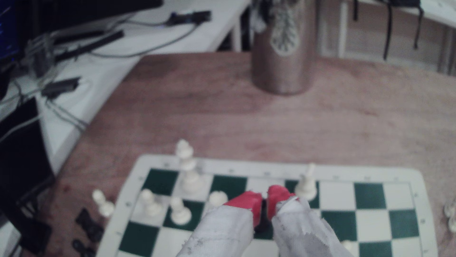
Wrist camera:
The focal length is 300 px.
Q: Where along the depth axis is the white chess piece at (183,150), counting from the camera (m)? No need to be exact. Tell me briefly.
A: 0.27 meters or so.
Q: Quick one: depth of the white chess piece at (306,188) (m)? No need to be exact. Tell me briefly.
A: It's 0.27 meters away.
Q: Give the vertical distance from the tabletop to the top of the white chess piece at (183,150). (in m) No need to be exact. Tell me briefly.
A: Its top is 0.06 meters up.
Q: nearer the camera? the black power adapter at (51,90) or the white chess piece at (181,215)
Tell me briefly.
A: It looks like the white chess piece is nearer.
